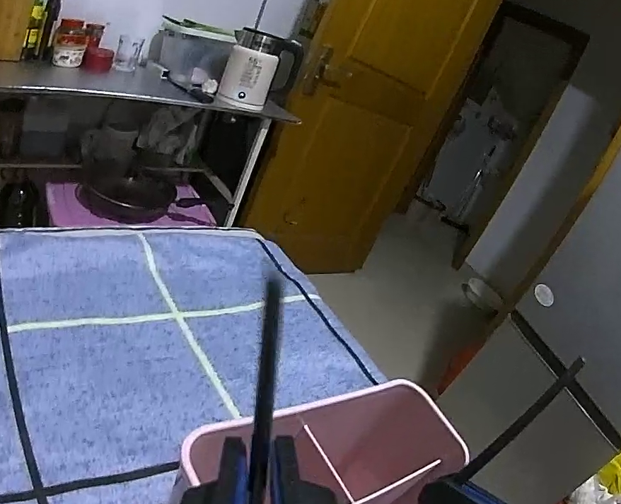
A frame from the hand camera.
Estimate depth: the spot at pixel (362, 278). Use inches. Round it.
90

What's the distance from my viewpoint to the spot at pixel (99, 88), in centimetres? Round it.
96

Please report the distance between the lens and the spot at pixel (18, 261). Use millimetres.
357

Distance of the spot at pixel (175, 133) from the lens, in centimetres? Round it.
141

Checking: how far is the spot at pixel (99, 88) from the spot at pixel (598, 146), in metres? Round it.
2.67

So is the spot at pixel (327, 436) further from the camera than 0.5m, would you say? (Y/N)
N

